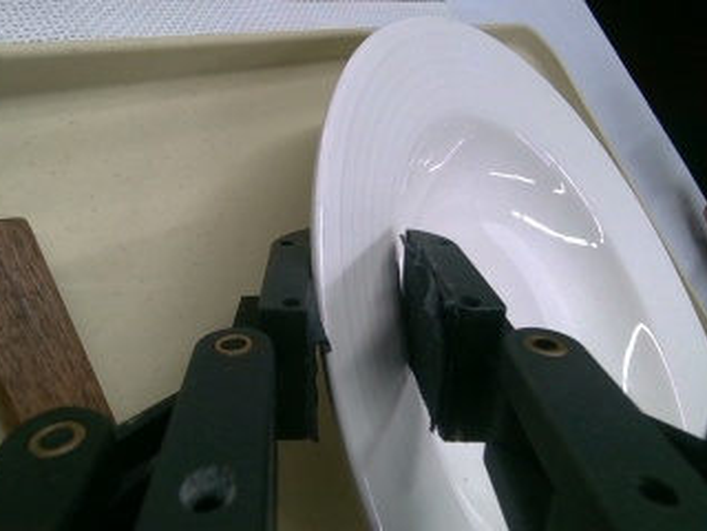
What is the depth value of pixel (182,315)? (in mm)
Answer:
That's 105 millimeters.
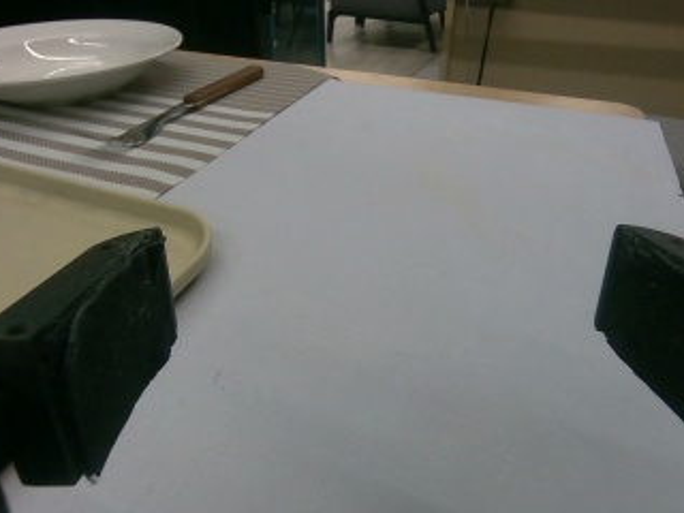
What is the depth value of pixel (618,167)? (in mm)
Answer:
That's 297 millimeters.
